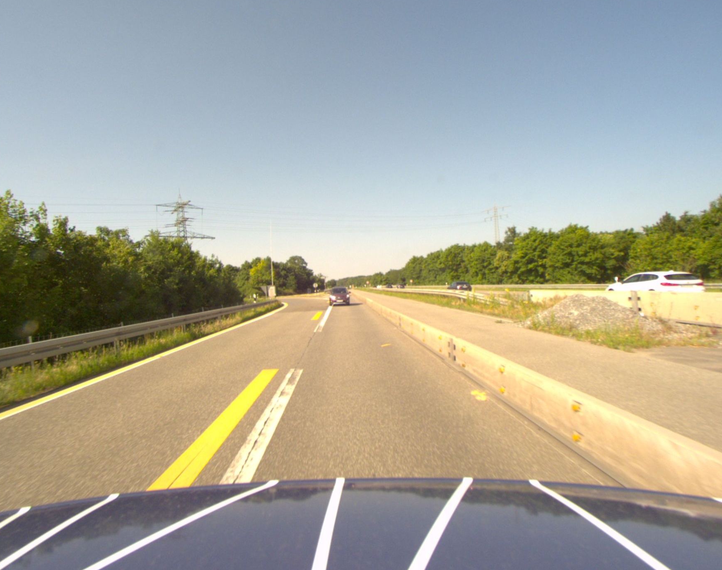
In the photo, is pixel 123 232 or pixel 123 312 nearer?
pixel 123 312

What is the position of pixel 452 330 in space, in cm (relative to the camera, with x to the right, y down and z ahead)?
(306, 155, 1288)

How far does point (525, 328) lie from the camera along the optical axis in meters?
12.4

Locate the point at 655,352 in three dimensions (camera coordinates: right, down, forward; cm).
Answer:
(603, 140, 809)

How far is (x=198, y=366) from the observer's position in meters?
8.24

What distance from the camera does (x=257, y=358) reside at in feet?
29.3

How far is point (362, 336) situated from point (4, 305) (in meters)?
11.2

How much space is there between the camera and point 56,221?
1415 cm

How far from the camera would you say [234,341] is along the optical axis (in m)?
12.0

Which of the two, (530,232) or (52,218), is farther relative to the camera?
(530,232)

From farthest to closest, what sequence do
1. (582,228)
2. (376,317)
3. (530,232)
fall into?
(530,232) > (582,228) > (376,317)

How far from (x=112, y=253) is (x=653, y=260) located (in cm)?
4172

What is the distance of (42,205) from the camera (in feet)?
40.6

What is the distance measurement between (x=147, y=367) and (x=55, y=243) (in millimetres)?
9284

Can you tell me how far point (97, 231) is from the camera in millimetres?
20904

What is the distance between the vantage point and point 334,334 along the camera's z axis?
42.4 feet

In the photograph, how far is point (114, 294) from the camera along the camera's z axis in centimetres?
1635

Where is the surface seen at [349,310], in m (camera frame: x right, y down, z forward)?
(-0.81, 1.67, 24.18)

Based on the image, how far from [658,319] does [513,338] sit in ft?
15.2

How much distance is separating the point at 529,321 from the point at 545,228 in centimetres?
4203

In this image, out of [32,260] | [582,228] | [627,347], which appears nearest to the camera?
[627,347]

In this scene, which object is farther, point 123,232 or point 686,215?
point 686,215

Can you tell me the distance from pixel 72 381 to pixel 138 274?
12382 mm
